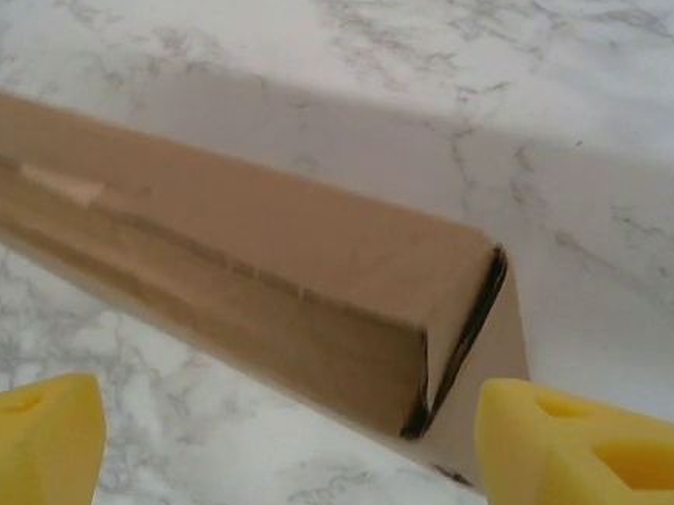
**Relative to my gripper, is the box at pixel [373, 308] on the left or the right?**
Right

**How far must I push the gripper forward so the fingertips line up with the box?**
About 3.1 centimetres

